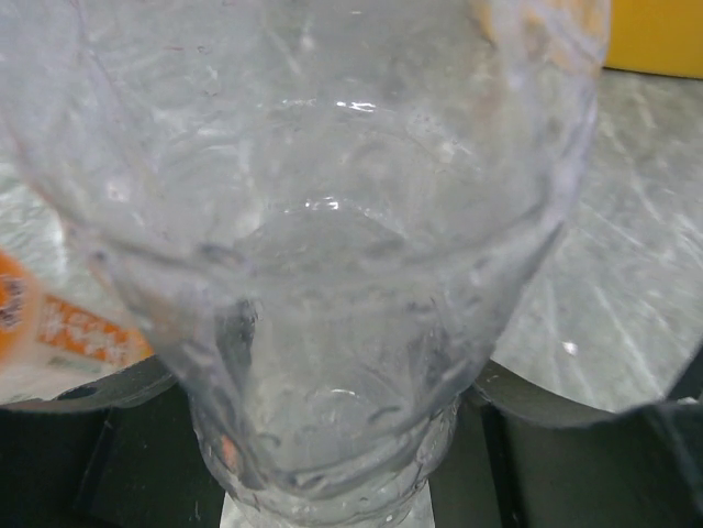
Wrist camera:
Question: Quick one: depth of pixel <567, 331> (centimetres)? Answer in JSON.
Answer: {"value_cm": 33.3}

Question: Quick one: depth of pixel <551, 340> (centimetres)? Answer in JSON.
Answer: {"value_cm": 33.0}

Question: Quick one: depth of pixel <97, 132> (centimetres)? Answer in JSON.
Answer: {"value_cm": 35.0}

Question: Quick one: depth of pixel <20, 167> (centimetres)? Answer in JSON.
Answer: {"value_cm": 35.6}

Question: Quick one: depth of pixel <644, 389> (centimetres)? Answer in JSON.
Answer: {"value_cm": 32.1}

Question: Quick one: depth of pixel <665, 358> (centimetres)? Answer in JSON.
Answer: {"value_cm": 33.0}

